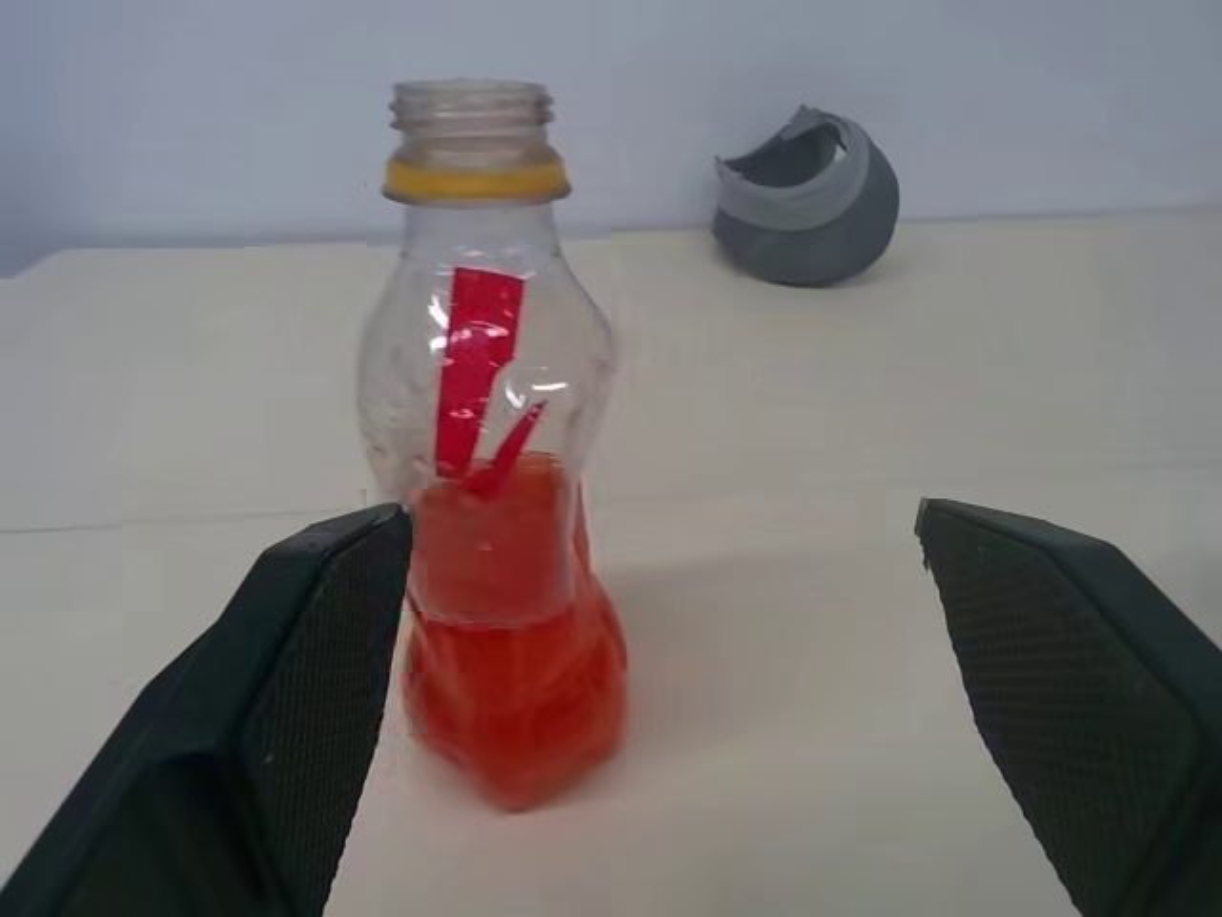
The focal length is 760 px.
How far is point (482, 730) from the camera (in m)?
0.167
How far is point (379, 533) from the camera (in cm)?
8.9
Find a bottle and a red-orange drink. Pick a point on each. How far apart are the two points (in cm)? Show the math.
Bottle: at (485, 371), depth ≈ 13.5 cm
Red-orange drink: at (516, 688), depth ≈ 16.3 cm
Difference across the image ≈ 6.5 cm
Depth difference = 16.3 - 13.5 = 2.8 cm
Distance = √(difference across the image² + depth difference²) = √(6.5² + 2.8²) = 7.1 cm
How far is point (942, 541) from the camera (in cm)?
9.7
